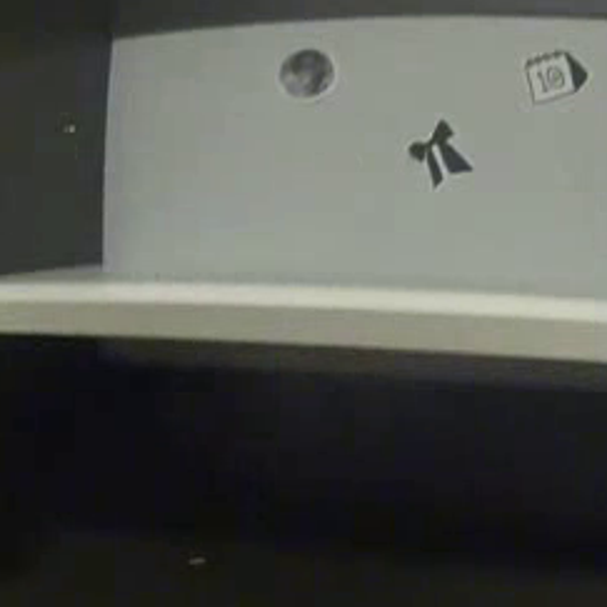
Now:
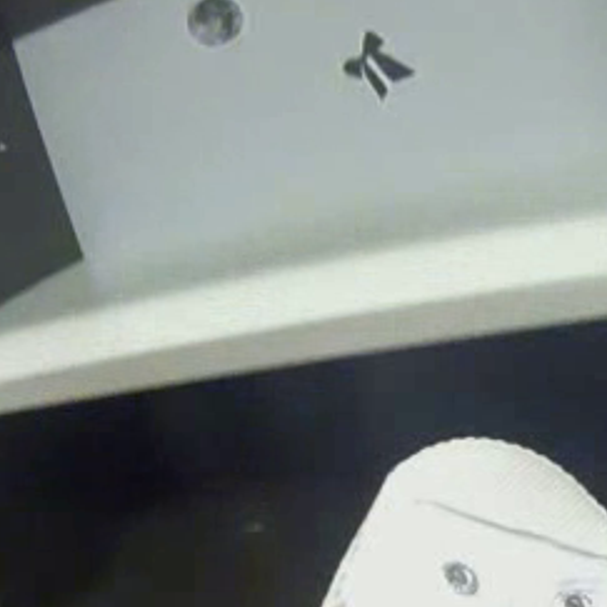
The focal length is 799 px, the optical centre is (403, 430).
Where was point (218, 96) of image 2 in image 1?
[286, 144]
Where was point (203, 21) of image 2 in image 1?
[295, 71]
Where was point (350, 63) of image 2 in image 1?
[416, 146]
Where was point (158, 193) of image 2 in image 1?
[196, 218]
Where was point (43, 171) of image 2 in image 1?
[97, 165]
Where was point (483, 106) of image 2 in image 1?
[523, 214]
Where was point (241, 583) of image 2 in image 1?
out of view
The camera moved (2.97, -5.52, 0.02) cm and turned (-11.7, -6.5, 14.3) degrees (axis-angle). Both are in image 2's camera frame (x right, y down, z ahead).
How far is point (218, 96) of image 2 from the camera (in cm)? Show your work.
Match in image 1: (286, 144)
Lens distortion: too large to triangulate
Depth ≈ 46.2 cm
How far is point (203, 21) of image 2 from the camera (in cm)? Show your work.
Match in image 1: (295, 71)
Lens distortion: too large to triangulate
Depth ≈ 43.4 cm
